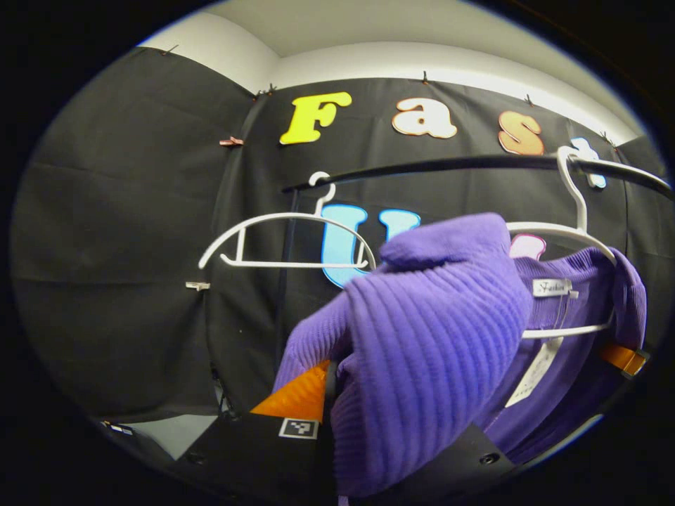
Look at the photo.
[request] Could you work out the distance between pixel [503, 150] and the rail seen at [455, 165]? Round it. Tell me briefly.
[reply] Between pixel [503, 150] and the rail seen at [455, 165], the distance is 65 cm.
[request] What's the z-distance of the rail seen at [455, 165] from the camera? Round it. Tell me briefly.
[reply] In this image, the depth of the rail seen at [455, 165] is roughly 20 cm.
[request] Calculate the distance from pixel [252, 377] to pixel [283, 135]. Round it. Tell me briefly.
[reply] A string stretched from pixel [252, 377] to pixel [283, 135] would measure 126 cm.
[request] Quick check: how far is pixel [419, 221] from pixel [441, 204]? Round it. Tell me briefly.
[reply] The segment joining pixel [419, 221] and pixel [441, 204] has a length of 10 cm.
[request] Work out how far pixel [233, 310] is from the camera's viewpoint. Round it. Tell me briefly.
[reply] The z-distance from the camera to pixel [233, 310] is 91 cm.
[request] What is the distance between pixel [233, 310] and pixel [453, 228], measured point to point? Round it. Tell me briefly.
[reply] distance from pixel [233, 310] to pixel [453, 228] is roughly 101 cm
